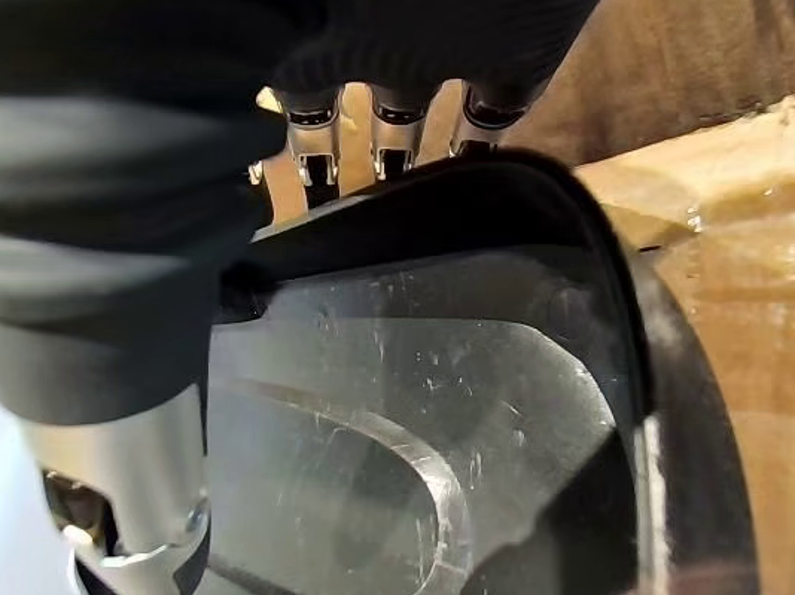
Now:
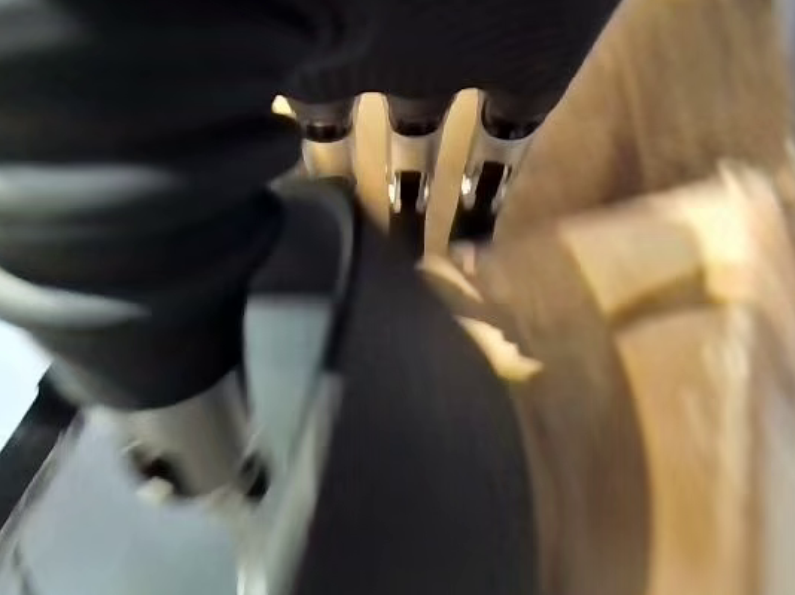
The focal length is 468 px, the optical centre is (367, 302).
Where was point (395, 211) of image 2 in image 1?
moved
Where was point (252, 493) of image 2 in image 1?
on the gripper
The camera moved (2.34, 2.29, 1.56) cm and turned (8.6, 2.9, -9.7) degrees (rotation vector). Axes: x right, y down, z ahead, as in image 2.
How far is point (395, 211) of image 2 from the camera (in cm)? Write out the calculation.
Same point in image 1: it moved, so can't triangulate
Depth by eye ≈ 13.6 cm
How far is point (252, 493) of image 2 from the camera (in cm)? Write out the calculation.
Same point in image 1: it moves with the camera, so can't triangulate
Depth by eye ≈ 10.5 cm
